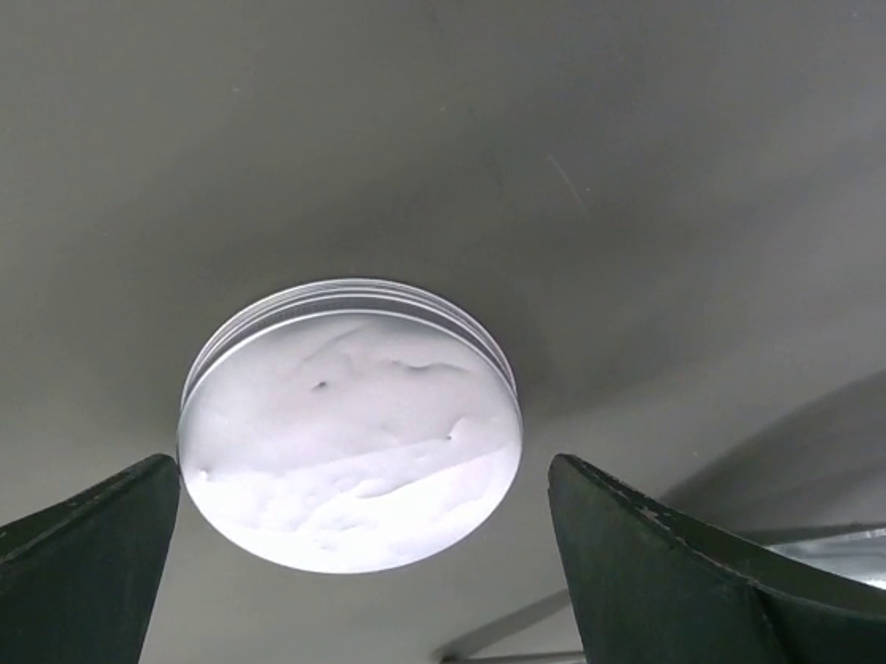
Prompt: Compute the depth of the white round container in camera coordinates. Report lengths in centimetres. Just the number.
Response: 14.5

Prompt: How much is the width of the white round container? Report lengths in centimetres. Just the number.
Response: 8.0

